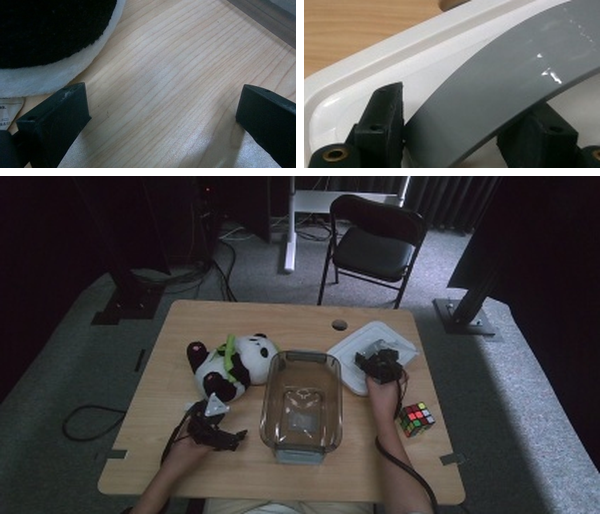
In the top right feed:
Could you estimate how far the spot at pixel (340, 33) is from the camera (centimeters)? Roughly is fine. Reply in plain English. The spot at pixel (340, 33) has a depth from the camera of 26cm.
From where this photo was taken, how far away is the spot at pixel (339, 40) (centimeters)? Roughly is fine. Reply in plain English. The spot at pixel (339, 40) sits 25cm from the camera.
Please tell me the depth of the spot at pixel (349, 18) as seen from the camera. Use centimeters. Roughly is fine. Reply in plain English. The camera sees the spot at pixel (349, 18) at a depth of 27cm.
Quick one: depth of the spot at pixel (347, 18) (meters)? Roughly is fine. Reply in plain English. Relative to the camera, the spot at pixel (347, 18) sits at a depth of 0.27m.
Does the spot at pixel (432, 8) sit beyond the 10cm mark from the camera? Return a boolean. True
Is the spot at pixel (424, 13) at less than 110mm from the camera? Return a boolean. False
